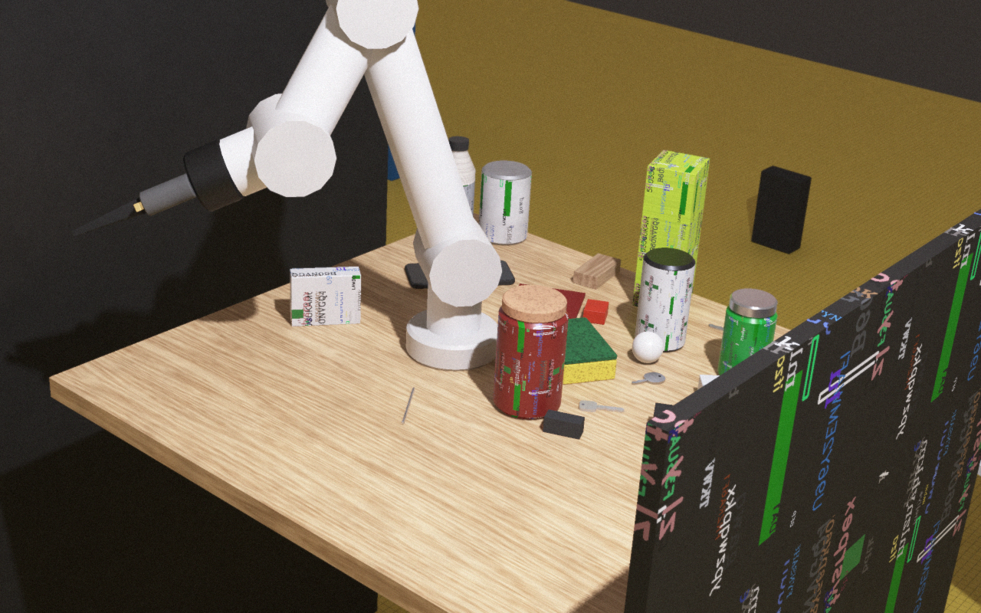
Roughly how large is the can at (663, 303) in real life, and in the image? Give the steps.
Physical size ≈ 11.4 cm
Opposite edges: (660, 337), (670, 248)
Size in pixels = √((670 − 660)² + (337 − 248)²) = 90 px
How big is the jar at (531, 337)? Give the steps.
Physical size ≈ 15.5 cm
Opposite edges: (526, 419), (535, 285)
Size in pixels = √((535 − 526)² + (419 − 285)²) = 134 px
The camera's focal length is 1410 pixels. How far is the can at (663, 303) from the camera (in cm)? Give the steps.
Depth = focal length × physical size / size in pixels = 1410 × 11.4 / 90 = 178.6 cm
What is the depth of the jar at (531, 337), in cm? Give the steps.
Depth = focal length × physical size / size in pixels = 1410 × 15.5 / 134 = 163.1 cm
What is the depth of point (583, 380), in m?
1.72
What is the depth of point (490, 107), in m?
5.58
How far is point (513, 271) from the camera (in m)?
2.01
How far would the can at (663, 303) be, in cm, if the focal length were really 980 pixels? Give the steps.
Depth = focal length × physical size / size in pixels = 980 × 11.4 / 90 = 124.1 cm
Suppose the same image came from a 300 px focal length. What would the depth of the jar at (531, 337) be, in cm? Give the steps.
Depth = focal length × physical size / size in pixels = 300 × 15.5 / 134 = 34.7 cm
